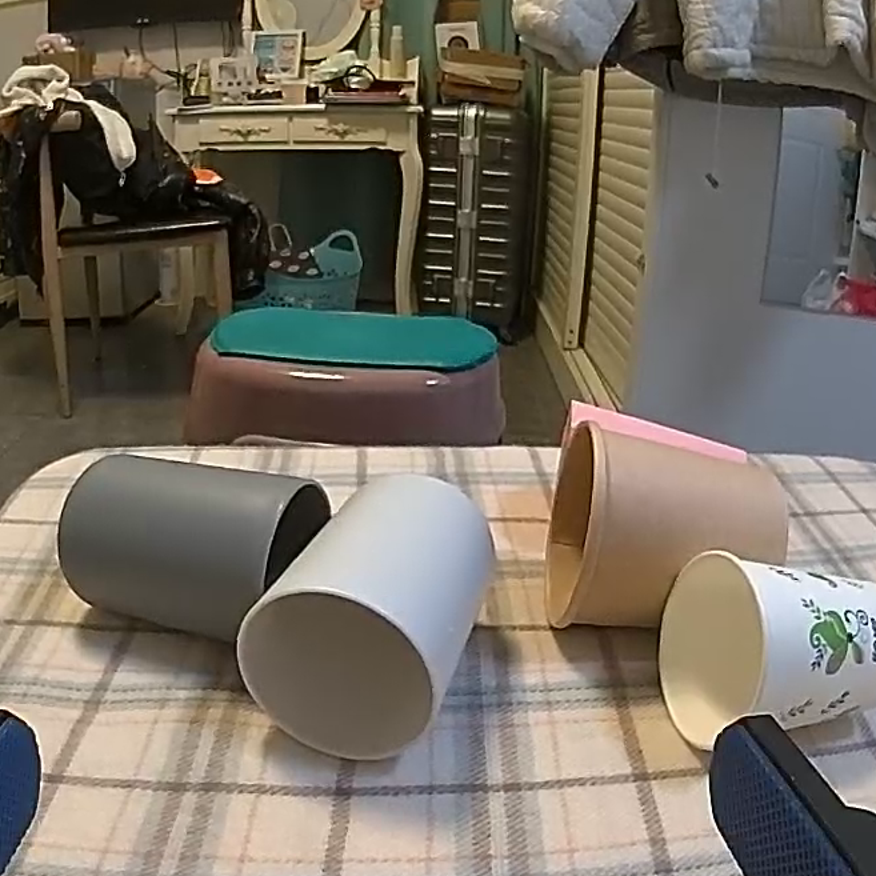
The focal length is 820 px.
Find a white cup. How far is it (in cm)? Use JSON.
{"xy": [371, 628], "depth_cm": 25.1}
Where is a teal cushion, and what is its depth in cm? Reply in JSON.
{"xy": [355, 340], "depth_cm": 87.1}
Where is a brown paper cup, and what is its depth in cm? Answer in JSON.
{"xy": [671, 538], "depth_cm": 30.7}
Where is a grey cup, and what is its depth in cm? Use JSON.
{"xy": [178, 544], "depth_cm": 30.8}
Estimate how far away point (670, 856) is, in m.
0.235
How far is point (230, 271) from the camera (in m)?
1.787
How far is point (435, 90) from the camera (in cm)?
240.1
